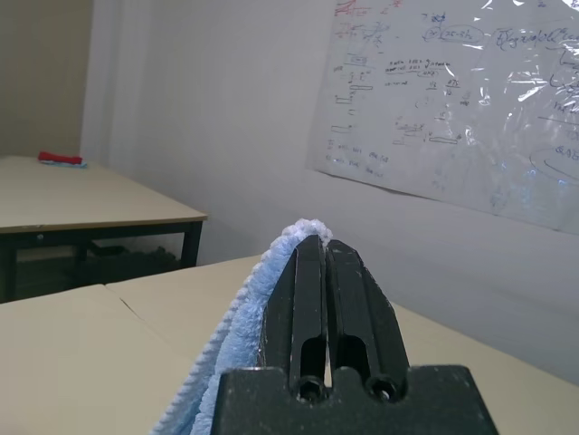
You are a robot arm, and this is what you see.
[request] So how far away from us is the whiteboard sheet seen at (434,109) in this picture? I need it in m.
[reply] 1.09 metres
[request] What's the camera's distance to pixel (309,163)? I need it in m.
[reply] 1.41 metres
[request] What's the camera depth reading for pixel (363,240)? I need it in m.
[reply] 1.29 metres
